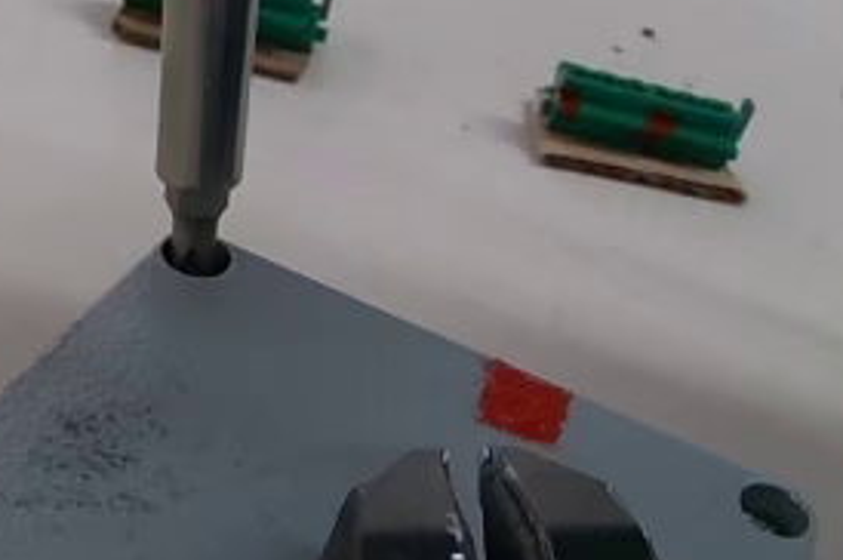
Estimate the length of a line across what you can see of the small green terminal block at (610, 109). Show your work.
Physical span ≈ 5.0 cm
Edge pixels: (539, 95), (741, 137)
Span in the image = sqrt((741 - 539)^2 + (137 - 95)^2) = 206 px
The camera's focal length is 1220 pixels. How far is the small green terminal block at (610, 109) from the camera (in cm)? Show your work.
Depth = focal length * physical span / span in the image = 1220 * 5.0 / 206 = 29.6 cm
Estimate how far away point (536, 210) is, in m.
0.263
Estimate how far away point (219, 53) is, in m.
0.115
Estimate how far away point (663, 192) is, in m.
0.283
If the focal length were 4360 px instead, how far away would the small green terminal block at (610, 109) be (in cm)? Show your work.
Depth = focal length * physical span / span in the image = 4360 * 5.0 / 206 = 105.8 cm
